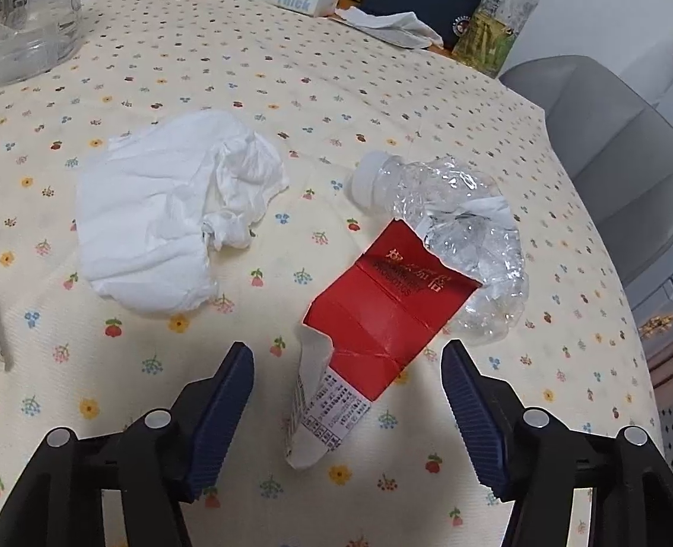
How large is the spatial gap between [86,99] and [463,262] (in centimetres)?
25.4

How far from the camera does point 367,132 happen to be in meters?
0.249

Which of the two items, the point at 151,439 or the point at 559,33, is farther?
the point at 559,33

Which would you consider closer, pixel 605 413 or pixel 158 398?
pixel 158 398

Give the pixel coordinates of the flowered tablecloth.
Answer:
[286,71]

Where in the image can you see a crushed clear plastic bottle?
[464, 231]

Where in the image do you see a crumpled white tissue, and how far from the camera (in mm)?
[180, 214], 132 mm

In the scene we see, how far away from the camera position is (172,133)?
15.5cm

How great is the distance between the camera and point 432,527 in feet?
0.353

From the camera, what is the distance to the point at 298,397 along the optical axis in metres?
0.122

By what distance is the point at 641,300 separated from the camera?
82.6 centimetres

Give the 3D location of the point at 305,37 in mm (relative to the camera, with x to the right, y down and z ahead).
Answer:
(-36, -267, 351)

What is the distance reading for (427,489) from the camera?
0.117 meters

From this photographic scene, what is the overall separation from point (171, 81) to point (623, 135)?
74.6cm

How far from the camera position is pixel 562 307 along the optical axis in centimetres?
20.6

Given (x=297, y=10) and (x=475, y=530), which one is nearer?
(x=475, y=530)

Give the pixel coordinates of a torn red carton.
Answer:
(375,303)

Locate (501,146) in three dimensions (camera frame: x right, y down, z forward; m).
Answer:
(0.167, -0.126, 0.326)

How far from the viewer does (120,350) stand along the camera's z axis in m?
0.113

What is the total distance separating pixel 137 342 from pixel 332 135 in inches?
7.03

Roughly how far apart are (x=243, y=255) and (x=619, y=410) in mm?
241
